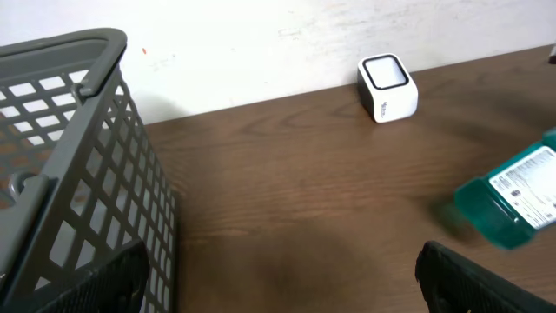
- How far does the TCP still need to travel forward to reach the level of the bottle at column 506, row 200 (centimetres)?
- 16.1 cm
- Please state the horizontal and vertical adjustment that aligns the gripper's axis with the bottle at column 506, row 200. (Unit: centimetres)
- right 22.7 cm; down 8.9 cm
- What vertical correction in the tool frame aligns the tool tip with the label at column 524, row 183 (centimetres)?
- down 7.2 cm
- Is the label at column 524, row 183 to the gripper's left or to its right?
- right
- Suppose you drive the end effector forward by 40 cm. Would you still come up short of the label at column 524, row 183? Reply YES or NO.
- NO
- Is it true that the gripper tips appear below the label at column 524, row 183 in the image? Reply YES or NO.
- YES
